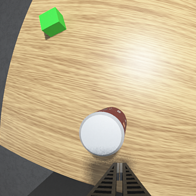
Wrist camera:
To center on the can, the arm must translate left.
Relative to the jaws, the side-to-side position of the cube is 150 millimetres to the left.
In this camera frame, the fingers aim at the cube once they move up.
